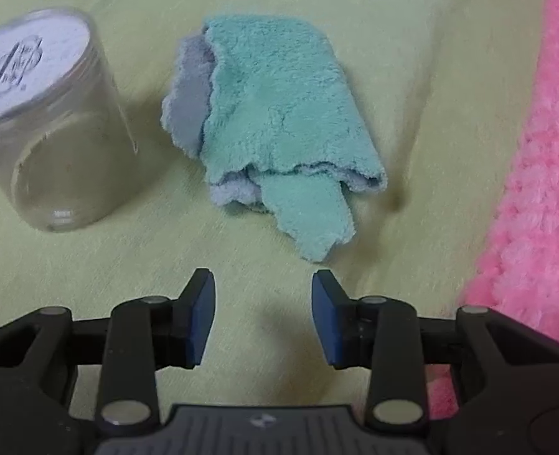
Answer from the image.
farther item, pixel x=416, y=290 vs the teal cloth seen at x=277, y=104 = The teal cloth seen at x=277, y=104
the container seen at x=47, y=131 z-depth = 17.9 cm
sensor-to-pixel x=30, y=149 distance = 18.2 cm
